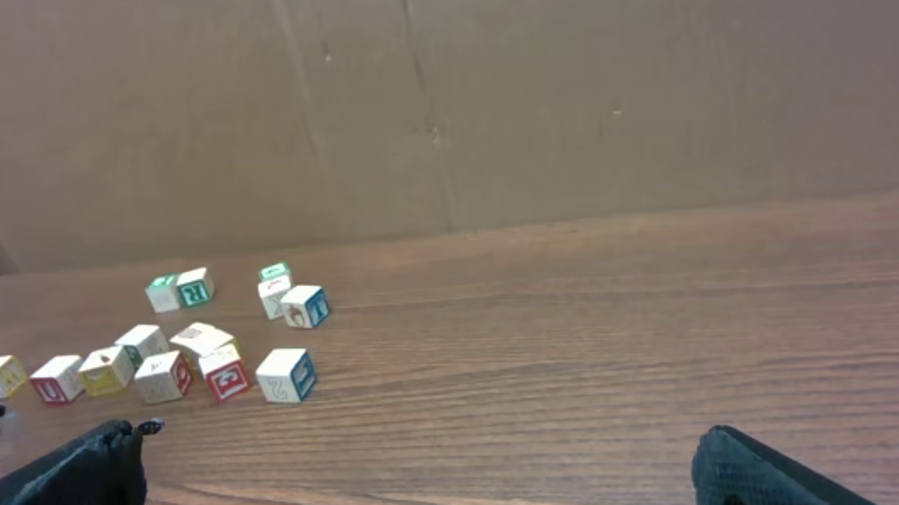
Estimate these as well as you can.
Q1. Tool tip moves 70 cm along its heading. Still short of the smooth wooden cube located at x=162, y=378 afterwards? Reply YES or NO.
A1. NO

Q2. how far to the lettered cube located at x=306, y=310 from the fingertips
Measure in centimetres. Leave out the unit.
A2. 43.0

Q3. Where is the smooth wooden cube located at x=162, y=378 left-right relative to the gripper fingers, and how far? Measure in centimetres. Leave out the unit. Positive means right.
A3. -22.3

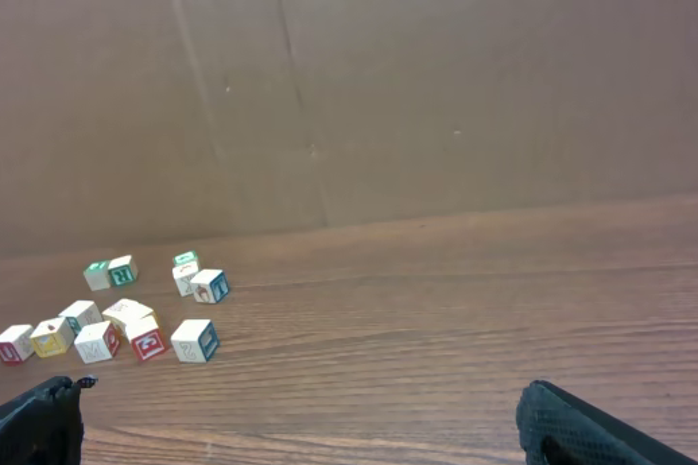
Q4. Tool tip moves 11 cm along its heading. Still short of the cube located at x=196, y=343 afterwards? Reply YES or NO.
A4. YES

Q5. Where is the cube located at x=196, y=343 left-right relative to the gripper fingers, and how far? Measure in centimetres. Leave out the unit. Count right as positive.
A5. -10.9

